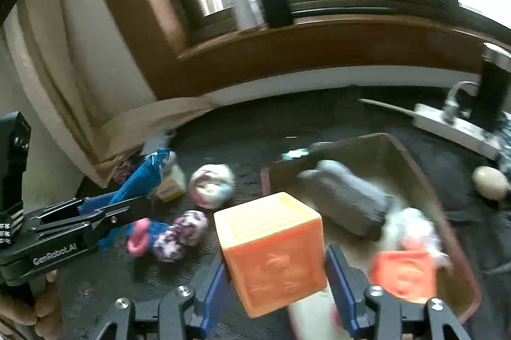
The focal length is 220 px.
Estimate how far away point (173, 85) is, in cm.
43.5
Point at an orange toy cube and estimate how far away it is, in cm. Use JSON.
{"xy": [406, 273], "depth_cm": 16.1}
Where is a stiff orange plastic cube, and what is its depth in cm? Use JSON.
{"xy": [270, 238], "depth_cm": 10.4}
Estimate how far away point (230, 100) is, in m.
0.480
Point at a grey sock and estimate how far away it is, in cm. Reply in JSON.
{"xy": [343, 197], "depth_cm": 22.7}
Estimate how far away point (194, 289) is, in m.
0.079
